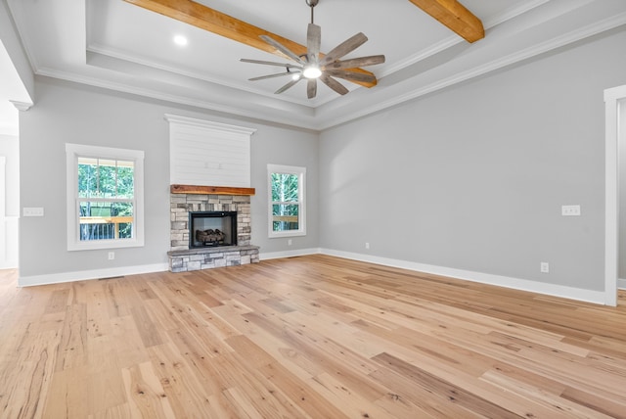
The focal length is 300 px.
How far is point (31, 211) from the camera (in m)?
4.38
